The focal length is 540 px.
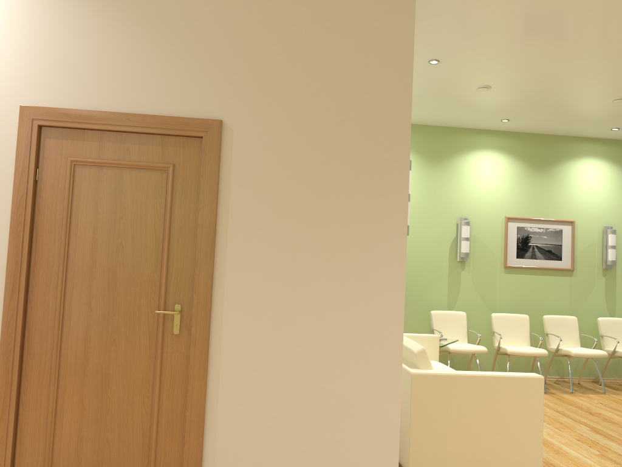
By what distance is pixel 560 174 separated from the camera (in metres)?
7.43

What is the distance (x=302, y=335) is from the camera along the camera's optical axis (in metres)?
2.86

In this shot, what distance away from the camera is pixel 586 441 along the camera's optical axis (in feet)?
15.0

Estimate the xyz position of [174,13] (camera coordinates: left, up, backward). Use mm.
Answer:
(732, 1182, -2892)

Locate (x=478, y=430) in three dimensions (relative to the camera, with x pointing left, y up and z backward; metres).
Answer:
(-1.05, -1.23, -3.36)

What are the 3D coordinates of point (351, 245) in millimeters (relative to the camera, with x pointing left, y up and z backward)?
(-219, -64, -2919)

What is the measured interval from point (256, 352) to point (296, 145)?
3.69ft

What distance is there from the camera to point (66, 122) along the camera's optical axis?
9.14 feet

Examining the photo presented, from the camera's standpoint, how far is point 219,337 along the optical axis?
2.82m

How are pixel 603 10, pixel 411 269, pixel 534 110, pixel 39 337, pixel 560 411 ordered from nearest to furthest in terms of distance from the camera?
pixel 39 337, pixel 603 10, pixel 560 411, pixel 534 110, pixel 411 269

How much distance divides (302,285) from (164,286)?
721 millimetres

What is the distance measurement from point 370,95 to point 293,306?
123cm

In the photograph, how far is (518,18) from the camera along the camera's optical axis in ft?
13.6

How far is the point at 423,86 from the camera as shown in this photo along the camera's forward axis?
18.9ft

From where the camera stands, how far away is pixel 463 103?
6.29m

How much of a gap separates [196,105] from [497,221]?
5.45 m

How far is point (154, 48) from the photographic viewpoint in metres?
2.87

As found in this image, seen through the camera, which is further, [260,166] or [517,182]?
[517,182]

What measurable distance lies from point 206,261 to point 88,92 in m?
1.08

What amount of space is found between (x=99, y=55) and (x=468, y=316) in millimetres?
5774

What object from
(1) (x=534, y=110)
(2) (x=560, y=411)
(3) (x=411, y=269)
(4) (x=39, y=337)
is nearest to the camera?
(4) (x=39, y=337)

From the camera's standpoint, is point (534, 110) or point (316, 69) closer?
point (316, 69)
